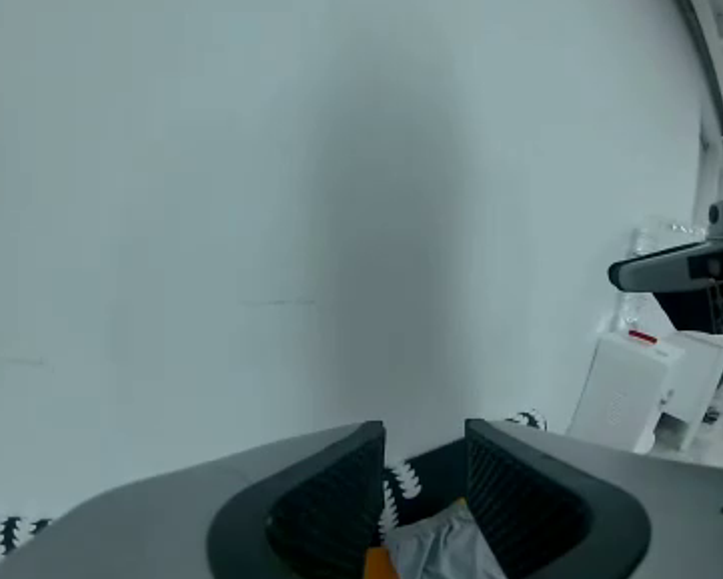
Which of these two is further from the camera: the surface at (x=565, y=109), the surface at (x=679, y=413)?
The surface at (x=679, y=413) is further.
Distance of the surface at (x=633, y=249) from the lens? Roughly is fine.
That's 823mm.
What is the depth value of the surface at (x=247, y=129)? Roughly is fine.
I'd say 346mm.
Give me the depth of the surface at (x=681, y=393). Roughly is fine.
Looks like 1231mm.
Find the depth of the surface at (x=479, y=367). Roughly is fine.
Looks like 639mm.
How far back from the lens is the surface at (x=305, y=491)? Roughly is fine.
I'd say 74mm.
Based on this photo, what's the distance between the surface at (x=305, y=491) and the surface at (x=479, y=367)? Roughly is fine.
I'd say 643mm.
